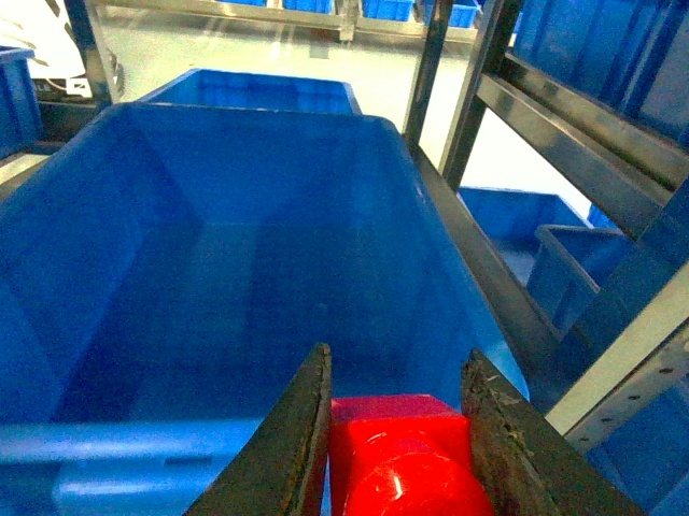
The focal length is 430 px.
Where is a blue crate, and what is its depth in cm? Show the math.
Pixel: (19, 117)
Endpoints: (20, 49), (20, 148)
Size in the image = 148 - 49 = 99 px
Actual size ~ 18.3 cm
Depth = focal length * actual size / size in the image = 430 * 18.3 / 99 = 79.5 cm
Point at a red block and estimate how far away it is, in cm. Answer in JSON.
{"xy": [398, 448], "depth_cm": 7.9}
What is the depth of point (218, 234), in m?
0.59
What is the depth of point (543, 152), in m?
0.65
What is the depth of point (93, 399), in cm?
37.6
